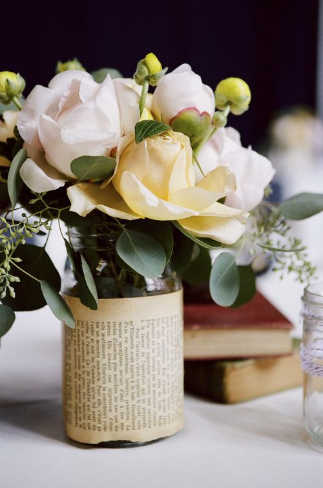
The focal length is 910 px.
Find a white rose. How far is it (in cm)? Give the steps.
Pixel: (68, 127)
Edges: (25, 182), (108, 75)
Apparent size = √((108 - 25)² + (182 - 75)²) = 135 px
Physical size ≈ 9.8 cm
Depth = focal length × physical size / apparent size = 910 × 9.8 / 135 = 66.1 cm
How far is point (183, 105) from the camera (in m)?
0.670
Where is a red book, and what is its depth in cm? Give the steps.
Pixel: (236, 331)
Edges: (184, 331), (291, 327)
Apparent size = √((291 - 184)² + (331 - 327)²) = 107 px
Physical size ≈ 10.0 cm
Depth = focal length × physical size / apparent size = 910 × 10.0 / 107 = 85.0 cm
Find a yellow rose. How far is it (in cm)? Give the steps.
Pixel: (163, 189)
Edges: (70, 186), (246, 213)
Apparent size = √((246 - 70)² + (213 - 186)²) = 178 px
Physical size ≈ 12.9 cm
Depth = focal length × physical size / apparent size = 910 × 12.9 / 178 = 65.9 cm
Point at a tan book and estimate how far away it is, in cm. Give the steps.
Pixel: (243, 378)
Edges: (185, 382), (301, 373)
Apparent size = √((301 - 185)² + (382 - 373)²) = 116 px
Physical size ≈ 10.7 cm
Depth = focal length × physical size / apparent size = 910 × 10.7 / 116 = 83.9 cm
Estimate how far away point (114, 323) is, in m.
0.707
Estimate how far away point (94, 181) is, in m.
0.672
